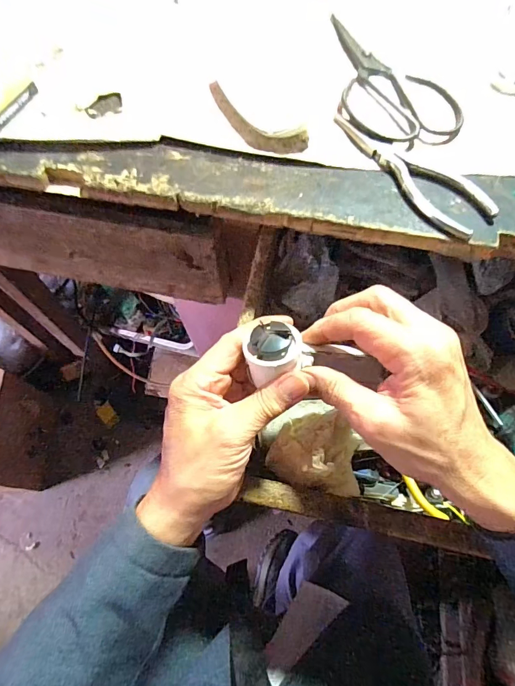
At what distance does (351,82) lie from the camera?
1.150 ft

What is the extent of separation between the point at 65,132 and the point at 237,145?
14.9 centimetres

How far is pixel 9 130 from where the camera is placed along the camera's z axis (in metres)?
0.33

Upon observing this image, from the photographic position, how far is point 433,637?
2.705 ft

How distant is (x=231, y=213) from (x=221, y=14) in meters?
0.26

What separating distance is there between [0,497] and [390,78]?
46.05 inches

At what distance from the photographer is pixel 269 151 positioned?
12.84 inches

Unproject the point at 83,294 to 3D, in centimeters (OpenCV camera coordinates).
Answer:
(-39.2, -11.0, 87.3)

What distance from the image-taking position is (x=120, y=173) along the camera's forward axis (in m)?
0.32

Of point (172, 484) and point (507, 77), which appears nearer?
point (172, 484)

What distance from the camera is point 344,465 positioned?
355 mm

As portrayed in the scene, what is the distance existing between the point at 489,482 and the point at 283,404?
0.13 metres

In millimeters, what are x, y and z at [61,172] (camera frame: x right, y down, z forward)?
(-164, -142, 323)

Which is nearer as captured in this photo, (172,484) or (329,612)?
(172,484)

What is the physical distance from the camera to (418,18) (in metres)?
0.38

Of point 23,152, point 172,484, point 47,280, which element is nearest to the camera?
point 172,484

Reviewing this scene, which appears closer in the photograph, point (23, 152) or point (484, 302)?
point (23, 152)

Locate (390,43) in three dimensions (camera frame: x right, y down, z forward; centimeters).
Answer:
(12.9, -29.1, 37.6)

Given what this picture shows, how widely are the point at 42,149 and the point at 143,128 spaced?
87mm

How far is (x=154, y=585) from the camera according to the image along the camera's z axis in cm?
24.9

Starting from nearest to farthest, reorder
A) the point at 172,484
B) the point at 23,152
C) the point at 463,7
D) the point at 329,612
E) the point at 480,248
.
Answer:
1. the point at 172,484
2. the point at 480,248
3. the point at 23,152
4. the point at 463,7
5. the point at 329,612

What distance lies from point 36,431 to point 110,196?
2.929 feet

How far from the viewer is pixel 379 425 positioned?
8.86 inches
